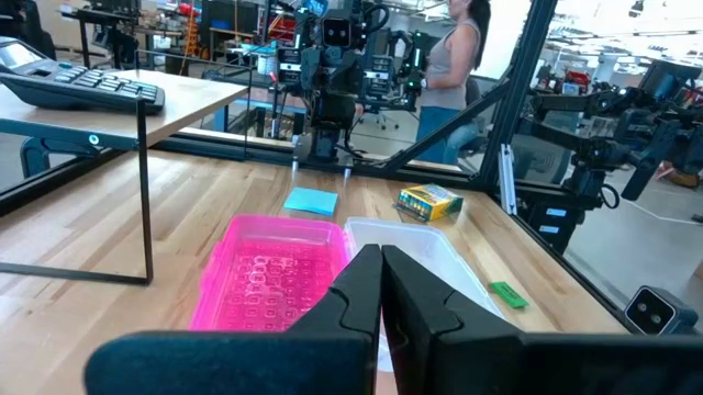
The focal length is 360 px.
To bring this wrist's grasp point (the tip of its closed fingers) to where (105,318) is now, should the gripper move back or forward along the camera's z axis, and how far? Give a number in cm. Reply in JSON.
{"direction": "forward", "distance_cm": 18.6}

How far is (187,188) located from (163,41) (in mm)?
3275

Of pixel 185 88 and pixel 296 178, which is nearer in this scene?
pixel 185 88

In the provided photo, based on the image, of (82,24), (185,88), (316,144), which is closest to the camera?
(185,88)

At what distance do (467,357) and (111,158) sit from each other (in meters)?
0.712

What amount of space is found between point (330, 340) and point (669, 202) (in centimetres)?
519.6

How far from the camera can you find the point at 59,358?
0.843 ft

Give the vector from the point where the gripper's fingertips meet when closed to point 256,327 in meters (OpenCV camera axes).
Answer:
(-0.096, 0.093, 0.203)

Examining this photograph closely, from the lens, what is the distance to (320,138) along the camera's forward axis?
719mm

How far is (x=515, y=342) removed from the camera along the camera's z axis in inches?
1.47

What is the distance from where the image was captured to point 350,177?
0.724m

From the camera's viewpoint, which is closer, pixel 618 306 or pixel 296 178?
pixel 618 306

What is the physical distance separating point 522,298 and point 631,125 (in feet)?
1.718

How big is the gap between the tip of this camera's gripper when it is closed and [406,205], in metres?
0.511

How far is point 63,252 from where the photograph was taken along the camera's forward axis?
36.2cm

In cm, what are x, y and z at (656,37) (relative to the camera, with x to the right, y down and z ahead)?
(246.0, -133.1, 286.8)

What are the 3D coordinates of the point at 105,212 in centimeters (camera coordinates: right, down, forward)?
(-31.6, 1.4, 44.8)

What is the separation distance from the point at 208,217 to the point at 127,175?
192 millimetres

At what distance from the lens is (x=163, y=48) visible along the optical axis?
3.146 metres

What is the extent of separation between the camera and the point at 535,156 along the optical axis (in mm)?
2667

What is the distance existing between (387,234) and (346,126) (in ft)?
1.033

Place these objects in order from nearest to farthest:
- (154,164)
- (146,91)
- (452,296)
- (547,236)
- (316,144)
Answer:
(452,296) → (146,91) → (154,164) → (316,144) → (547,236)

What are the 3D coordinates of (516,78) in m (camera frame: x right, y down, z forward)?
(0.323, -0.244, 0.703)

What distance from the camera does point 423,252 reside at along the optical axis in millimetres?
472

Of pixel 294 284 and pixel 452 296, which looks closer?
pixel 452 296

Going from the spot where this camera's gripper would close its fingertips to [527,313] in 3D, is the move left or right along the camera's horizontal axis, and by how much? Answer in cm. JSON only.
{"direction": "right", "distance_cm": 18.6}

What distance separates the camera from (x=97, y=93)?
0.320 meters
